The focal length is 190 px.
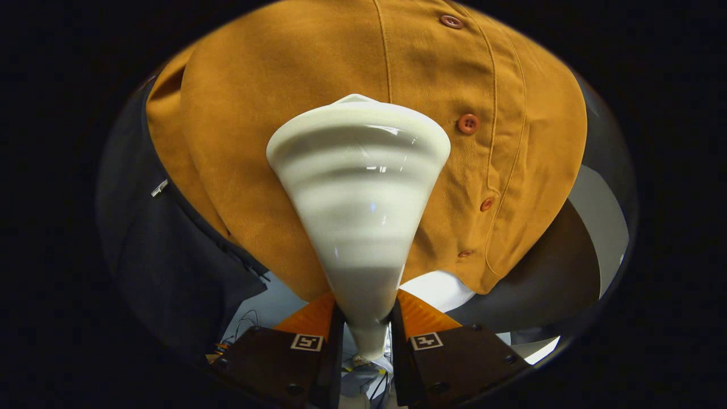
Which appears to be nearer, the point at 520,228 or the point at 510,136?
the point at 510,136

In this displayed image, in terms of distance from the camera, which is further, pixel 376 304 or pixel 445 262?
pixel 445 262

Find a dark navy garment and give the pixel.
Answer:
(164, 244)

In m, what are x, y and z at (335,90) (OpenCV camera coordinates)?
(-0.017, -0.076, 0.079)

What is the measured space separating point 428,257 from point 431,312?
3.34 inches

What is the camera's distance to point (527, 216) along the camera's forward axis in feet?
0.470

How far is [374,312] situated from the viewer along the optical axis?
0.102 meters

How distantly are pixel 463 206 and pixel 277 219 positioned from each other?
14.2 cm

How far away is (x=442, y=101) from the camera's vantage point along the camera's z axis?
0.082 m

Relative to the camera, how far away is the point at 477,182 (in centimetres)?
11.7

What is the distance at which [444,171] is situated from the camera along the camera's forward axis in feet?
0.370

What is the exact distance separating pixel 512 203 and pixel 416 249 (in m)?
0.107

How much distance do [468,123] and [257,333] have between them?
176 mm

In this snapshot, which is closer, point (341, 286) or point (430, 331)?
point (430, 331)

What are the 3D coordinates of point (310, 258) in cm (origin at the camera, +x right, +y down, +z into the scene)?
(-5.0, 4.6, 15.2)

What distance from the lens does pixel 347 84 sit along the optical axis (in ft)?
0.251

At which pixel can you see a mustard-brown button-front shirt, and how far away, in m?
[272, 113], 0.081 m

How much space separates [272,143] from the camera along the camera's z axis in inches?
3.61

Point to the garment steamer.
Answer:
[359,199]

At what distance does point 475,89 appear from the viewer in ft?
0.233
